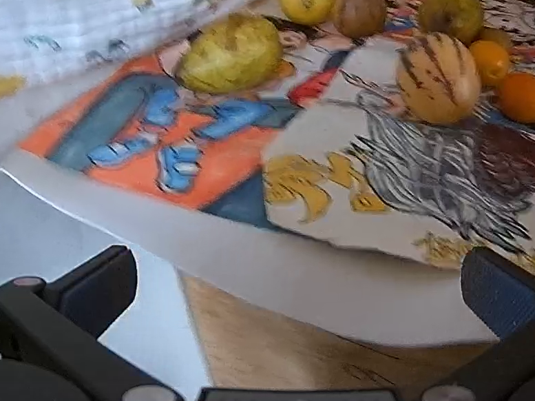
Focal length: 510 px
Query: Determine the physical width of the golden fruit at (x=438, y=79).
Result: Roughly 4.3 centimeters.
Query: Estimate the distance from the camera to the golden fruit at (x=438, y=79).
Result: Roughly 26.6 centimeters.
